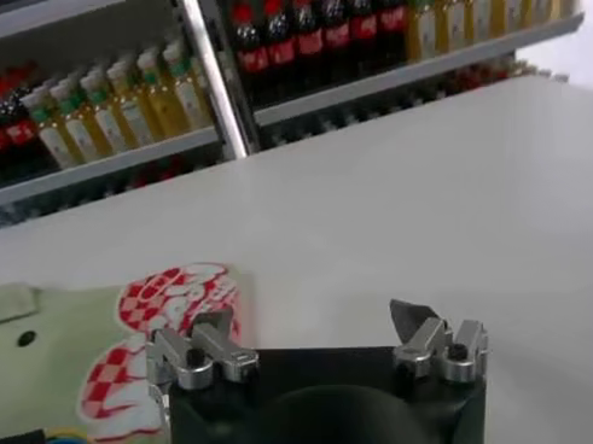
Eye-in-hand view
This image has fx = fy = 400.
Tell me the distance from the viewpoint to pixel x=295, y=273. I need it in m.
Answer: about 0.338 m
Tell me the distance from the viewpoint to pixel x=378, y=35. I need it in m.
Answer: about 1.002 m
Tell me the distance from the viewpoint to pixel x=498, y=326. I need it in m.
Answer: about 0.245 m
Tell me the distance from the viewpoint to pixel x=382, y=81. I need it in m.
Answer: about 1.026 m
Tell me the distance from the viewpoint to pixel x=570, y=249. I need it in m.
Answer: about 0.282 m
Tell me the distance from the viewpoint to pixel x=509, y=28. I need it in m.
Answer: about 1.010 m
